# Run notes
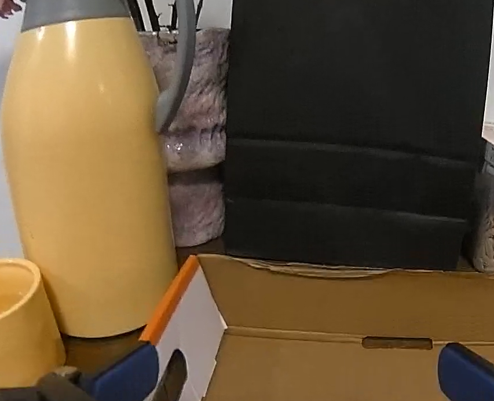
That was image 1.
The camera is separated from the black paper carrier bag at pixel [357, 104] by 40 centimeters.
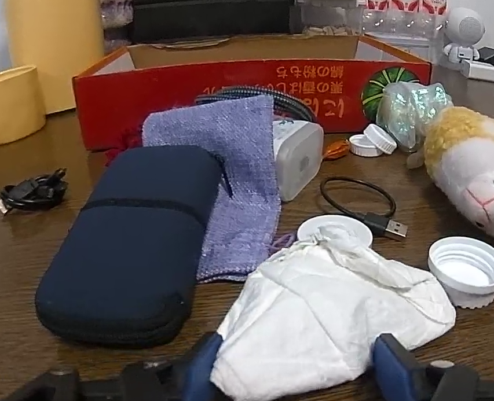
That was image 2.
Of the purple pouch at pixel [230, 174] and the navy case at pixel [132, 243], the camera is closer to the navy case.
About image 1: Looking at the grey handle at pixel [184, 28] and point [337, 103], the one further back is point [337, 103].
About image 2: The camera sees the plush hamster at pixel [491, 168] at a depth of 22 centimeters.
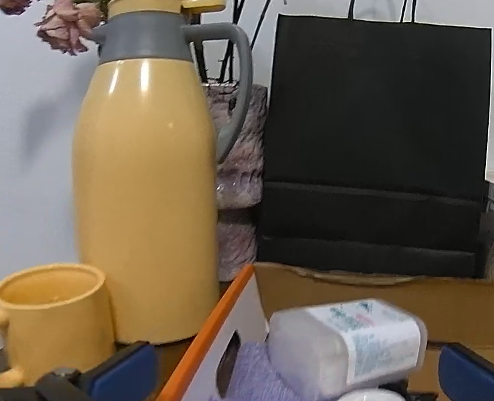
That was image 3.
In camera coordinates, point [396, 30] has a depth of 44 centimeters.
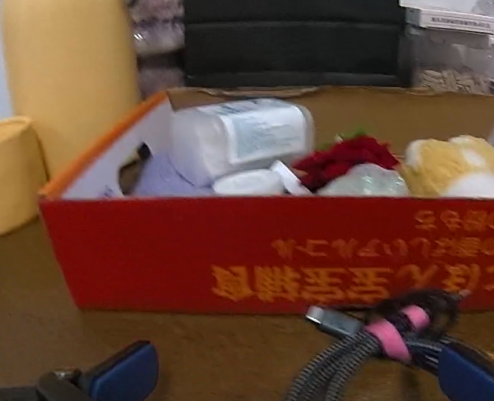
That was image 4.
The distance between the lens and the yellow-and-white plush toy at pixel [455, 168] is 24 centimeters.
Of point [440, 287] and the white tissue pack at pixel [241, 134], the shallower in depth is point [440, 287].
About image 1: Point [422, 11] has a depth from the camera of 35 centimeters.
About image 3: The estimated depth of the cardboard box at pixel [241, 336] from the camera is 31 centimeters.
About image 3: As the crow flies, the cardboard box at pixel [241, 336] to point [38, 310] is 15 centimeters.
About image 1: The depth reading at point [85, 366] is 31 centimeters.
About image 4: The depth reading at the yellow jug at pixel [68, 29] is 35 centimeters.
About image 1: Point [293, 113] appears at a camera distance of 42 centimeters.
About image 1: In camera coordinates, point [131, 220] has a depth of 33 centimeters.
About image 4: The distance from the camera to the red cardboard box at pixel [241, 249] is 19 centimeters.
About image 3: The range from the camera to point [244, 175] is 50 centimeters.
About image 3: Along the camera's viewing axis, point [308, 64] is 47 centimeters out.
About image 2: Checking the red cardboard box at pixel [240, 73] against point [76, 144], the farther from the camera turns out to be point [76, 144].
